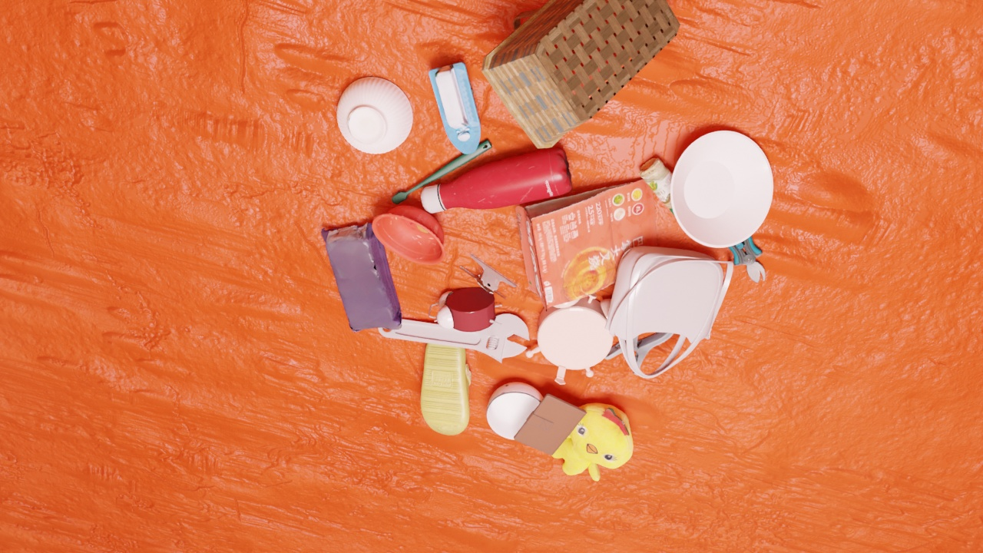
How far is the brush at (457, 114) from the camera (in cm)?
105.2
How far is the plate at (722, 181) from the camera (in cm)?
107.6
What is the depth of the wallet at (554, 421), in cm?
128.5
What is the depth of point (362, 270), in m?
1.188
